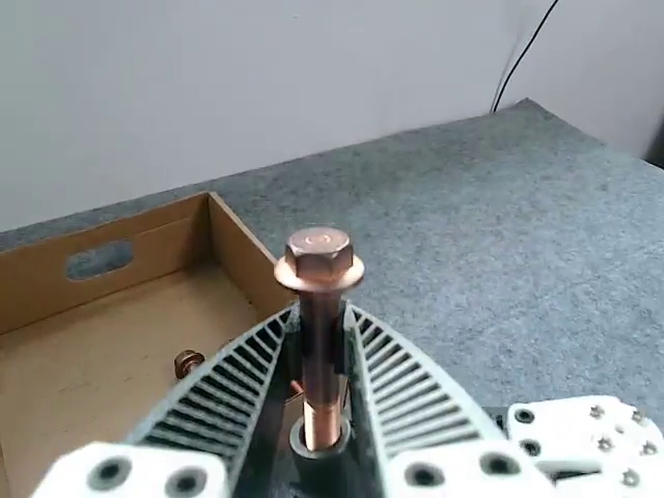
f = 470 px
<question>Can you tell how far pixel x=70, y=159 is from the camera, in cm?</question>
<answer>About 48cm</answer>
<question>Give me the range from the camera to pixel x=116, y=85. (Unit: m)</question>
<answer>About 0.46m</answer>
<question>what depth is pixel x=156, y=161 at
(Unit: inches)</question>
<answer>About 21in</answer>
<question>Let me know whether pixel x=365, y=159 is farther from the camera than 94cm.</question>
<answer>No</answer>
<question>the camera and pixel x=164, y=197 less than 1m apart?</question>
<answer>Yes</answer>
